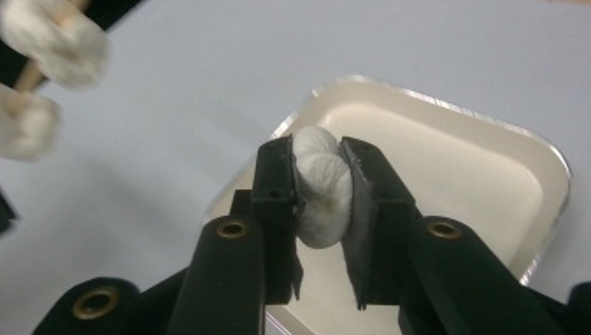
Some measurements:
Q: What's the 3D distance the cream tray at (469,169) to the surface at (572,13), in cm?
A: Straight line: 14.3 centimetres.
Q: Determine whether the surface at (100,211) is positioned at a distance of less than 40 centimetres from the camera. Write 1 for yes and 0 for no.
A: 1
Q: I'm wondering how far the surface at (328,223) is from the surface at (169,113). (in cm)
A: Around 25.7 centimetres.
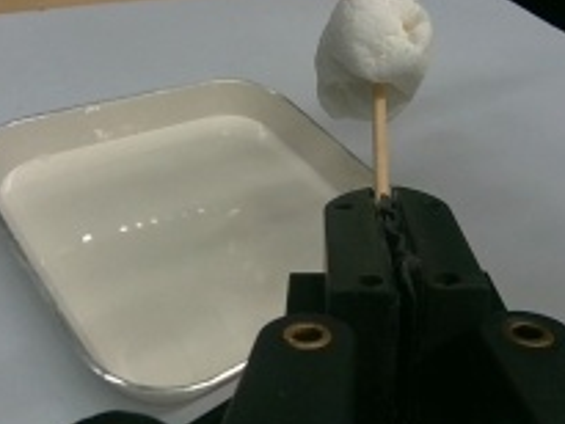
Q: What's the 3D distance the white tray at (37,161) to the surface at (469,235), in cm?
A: Straight line: 20.2 centimetres.
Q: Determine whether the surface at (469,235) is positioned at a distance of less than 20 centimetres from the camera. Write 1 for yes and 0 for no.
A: 0
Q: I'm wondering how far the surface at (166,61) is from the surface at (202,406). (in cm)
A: Around 22.4 centimetres.
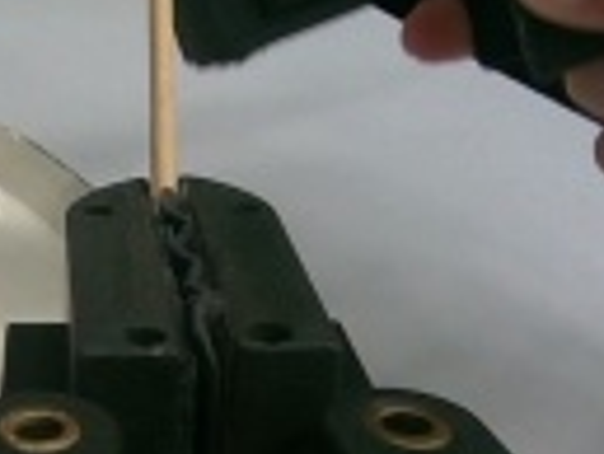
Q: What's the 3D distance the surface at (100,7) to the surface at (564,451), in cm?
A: Straight line: 29.9 centimetres.
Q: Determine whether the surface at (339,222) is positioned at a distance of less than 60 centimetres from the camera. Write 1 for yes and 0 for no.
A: 1
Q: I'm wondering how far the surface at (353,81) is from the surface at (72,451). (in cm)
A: Around 46.1 centimetres.
